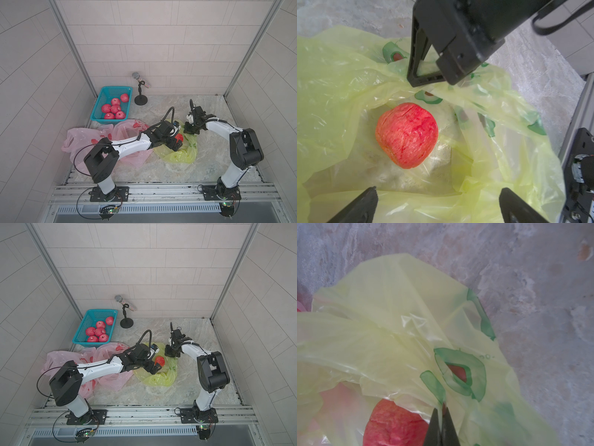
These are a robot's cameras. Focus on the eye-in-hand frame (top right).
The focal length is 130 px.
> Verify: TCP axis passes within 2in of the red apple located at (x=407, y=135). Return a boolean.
true
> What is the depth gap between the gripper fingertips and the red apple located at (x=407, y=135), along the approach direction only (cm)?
about 4.9cm
